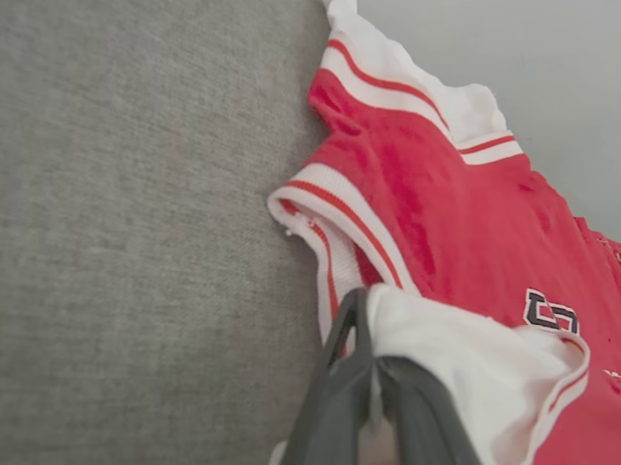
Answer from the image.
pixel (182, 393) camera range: 11.2 centimeters
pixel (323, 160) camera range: 16.9 centimeters
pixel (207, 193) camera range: 14.1 centimeters
